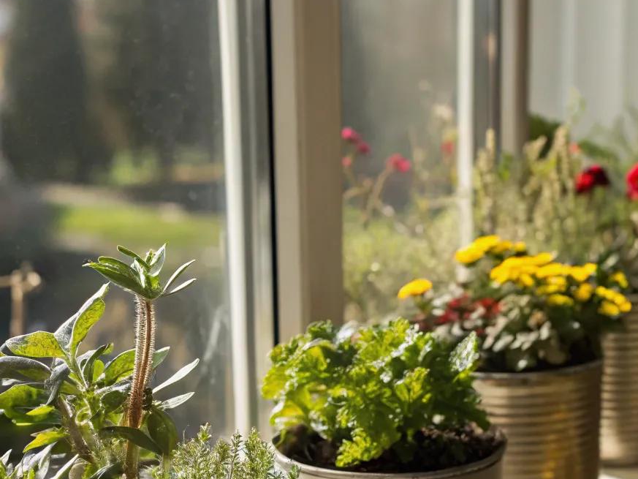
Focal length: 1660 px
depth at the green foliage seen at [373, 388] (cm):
71.8
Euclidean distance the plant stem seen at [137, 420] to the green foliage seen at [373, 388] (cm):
13.6
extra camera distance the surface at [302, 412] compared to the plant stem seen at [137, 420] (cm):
14.5
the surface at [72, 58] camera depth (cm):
71.9
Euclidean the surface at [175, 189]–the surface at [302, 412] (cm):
13.1
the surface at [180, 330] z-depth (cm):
82.0
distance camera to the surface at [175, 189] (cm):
79.9
